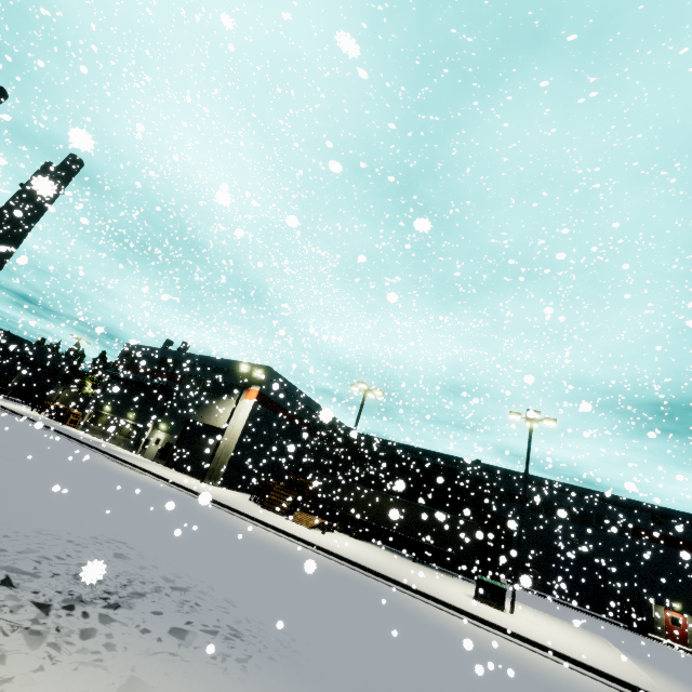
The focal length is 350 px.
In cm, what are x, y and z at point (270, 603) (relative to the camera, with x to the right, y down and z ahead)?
(-181, 620, 831)

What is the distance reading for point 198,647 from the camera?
18.0 ft

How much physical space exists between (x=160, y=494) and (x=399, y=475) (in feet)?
74.1

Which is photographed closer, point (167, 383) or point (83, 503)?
point (83, 503)

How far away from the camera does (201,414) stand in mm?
32719

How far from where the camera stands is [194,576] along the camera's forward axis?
27.3 ft

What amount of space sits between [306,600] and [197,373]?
30.2 metres

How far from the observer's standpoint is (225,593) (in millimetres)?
8016

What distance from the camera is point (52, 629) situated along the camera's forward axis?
4727 mm

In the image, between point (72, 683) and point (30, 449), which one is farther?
point (30, 449)

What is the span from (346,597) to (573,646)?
34.8 ft

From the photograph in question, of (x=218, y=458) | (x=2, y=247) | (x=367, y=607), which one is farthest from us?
(x=218, y=458)

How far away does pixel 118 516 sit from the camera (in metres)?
11.2

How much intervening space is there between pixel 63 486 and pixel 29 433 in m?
16.1

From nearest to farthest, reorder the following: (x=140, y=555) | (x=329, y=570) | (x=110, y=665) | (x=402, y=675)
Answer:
(x=110, y=665) → (x=402, y=675) → (x=140, y=555) → (x=329, y=570)

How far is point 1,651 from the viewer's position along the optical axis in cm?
405

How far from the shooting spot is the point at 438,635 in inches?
408

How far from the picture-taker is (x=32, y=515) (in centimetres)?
874

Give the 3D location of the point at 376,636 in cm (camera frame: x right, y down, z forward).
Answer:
(76, 720, 858)

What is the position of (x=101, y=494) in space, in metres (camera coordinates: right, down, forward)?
(-9.44, 5.73, 13.34)

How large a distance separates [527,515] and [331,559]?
3083cm

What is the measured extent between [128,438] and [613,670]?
38955 millimetres

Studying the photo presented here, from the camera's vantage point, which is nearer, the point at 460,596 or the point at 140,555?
the point at 140,555
